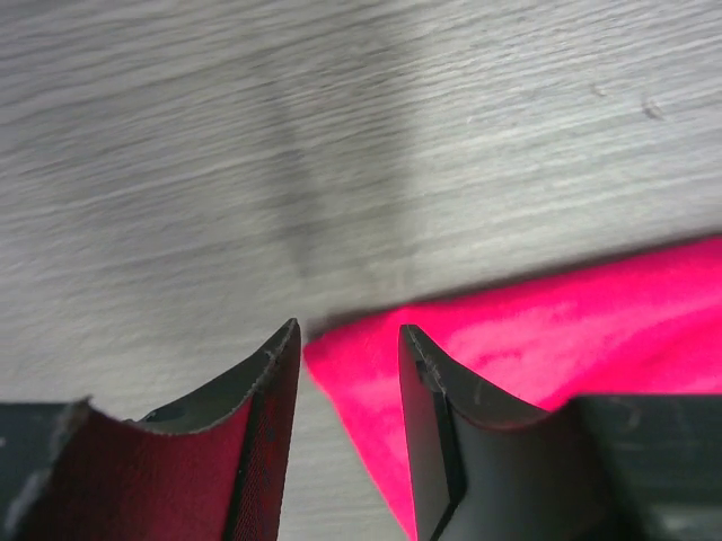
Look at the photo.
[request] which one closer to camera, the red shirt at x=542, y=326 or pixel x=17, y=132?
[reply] pixel x=17, y=132
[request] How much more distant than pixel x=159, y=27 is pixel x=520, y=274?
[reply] 46 mm
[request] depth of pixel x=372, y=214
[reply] 146 mm
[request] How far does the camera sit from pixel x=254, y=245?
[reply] 153 mm
